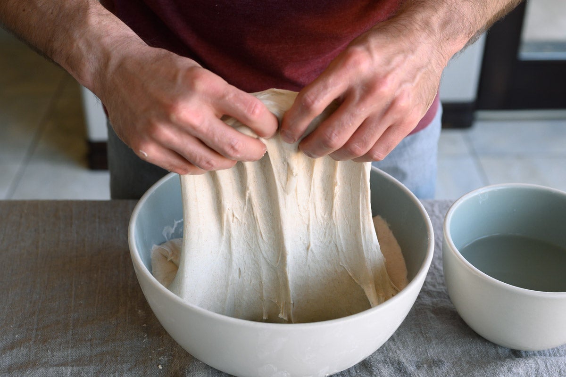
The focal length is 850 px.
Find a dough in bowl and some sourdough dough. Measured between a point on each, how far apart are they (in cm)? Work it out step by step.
Dough in bowl: pixel (282, 235), depth ~ 69.3 cm
Sourdough dough: pixel (382, 229), depth ~ 76.1 cm
Offset across the image ~ 8.9 cm
Depth offset = 76.1 - 69.3 = 6.8 cm
Distance = sqrt(offset across the image**2 + depth offset**2) = sqrt(8.9**2 + 6.8**2) = 11.2 cm
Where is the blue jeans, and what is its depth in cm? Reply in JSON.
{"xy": [395, 164], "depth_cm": 95.9}
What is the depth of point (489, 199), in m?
0.735
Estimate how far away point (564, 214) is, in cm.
72.5
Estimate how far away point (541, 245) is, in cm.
73.0
